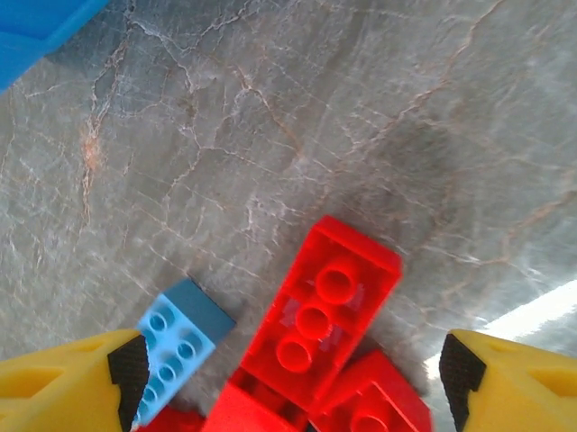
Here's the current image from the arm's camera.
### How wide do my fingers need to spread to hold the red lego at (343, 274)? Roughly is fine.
About 3 centimetres.

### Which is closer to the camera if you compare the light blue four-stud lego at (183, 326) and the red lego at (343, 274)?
The red lego is closest.

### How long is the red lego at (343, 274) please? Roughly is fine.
I'd guess 7 centimetres.

